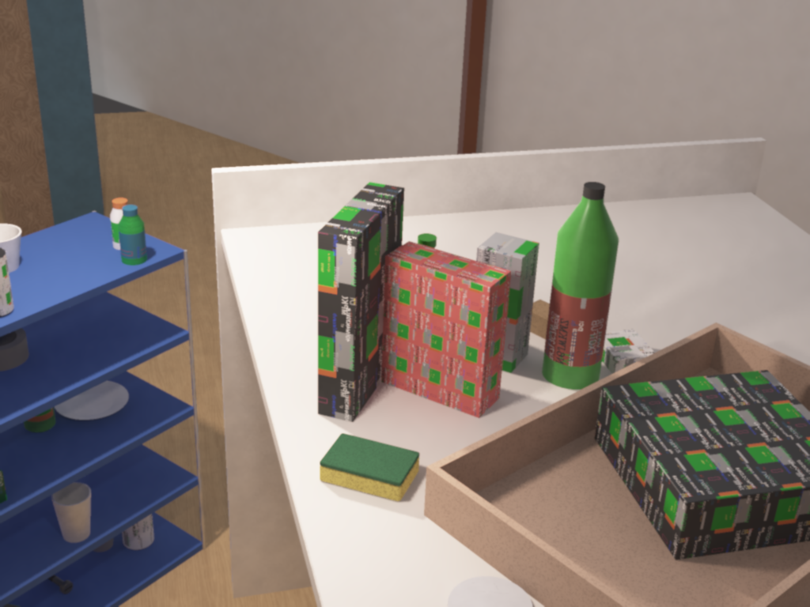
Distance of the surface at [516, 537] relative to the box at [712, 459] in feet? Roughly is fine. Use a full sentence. Going straight from the box at [712, 459] to the surface at [516, 537] covers 1 foot.
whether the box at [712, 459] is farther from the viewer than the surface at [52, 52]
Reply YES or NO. NO
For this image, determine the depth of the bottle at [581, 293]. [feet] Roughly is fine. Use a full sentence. The depth of the bottle at [581, 293] is 5 feet.
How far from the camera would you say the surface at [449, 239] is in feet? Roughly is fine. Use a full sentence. Relative to the camera, the surface at [449, 239] sits at a depth of 7 feet.
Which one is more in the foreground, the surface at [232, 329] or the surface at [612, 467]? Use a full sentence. In this photo, of the surface at [232, 329] and the surface at [612, 467], the one closer to the camera is the surface at [612, 467].
